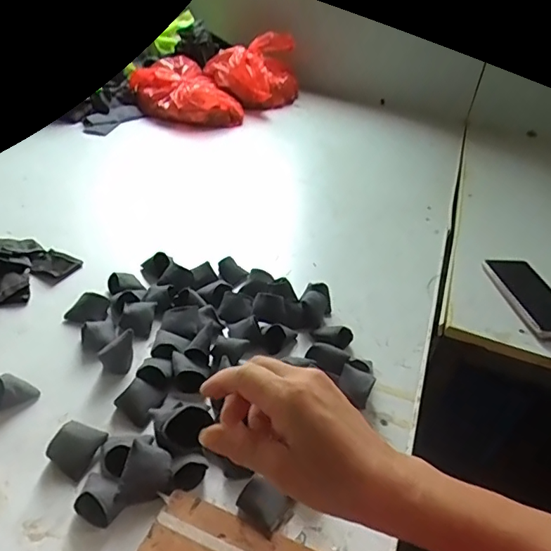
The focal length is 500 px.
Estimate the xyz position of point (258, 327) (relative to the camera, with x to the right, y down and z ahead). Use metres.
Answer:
(-0.019, 0.060, 0.579)

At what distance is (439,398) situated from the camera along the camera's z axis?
739 millimetres

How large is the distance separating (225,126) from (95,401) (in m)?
0.749

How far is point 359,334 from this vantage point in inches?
23.28

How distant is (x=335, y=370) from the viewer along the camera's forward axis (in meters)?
0.519

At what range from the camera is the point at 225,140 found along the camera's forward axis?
3.356 feet

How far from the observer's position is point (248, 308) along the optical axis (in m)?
0.604

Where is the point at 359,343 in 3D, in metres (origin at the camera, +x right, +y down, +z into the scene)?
(0.096, 0.078, 0.575)

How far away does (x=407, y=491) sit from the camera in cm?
26.4

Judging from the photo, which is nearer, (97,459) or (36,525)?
(36,525)

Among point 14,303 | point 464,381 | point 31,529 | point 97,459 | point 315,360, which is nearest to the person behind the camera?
point 31,529

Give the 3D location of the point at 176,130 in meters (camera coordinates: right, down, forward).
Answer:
(-0.208, -0.306, 1.057)

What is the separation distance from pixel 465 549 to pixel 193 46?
4.029ft

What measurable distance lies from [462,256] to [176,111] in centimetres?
66.8

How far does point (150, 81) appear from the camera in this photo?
1101 mm

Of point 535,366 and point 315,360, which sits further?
point 535,366

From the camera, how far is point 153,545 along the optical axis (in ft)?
1.218

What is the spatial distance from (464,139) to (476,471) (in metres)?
0.707

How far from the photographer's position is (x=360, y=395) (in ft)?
1.660

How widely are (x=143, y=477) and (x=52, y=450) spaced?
8.4 cm

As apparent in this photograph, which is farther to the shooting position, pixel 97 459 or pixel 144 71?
pixel 144 71

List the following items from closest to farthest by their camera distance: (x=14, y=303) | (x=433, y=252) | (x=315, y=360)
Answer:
(x=315, y=360), (x=14, y=303), (x=433, y=252)

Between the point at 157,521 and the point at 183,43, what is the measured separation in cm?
109.9
